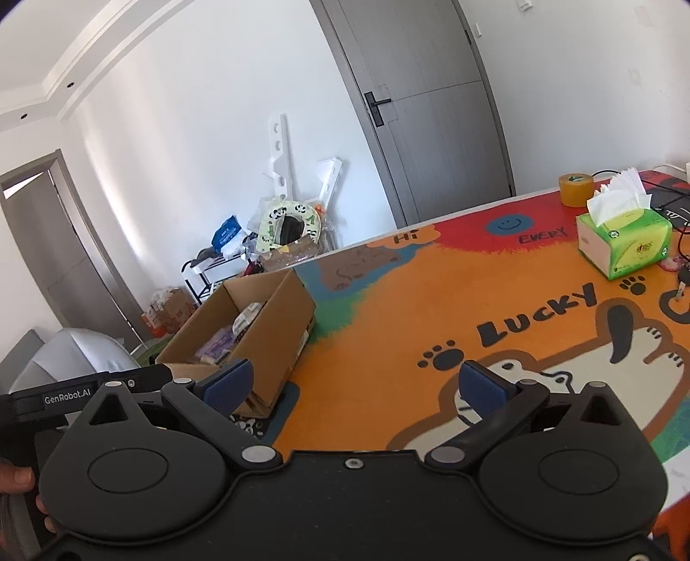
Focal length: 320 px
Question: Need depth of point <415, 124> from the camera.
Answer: approx. 5.9 feet

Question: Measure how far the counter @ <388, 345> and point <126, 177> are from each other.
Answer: approx. 8.7 feet

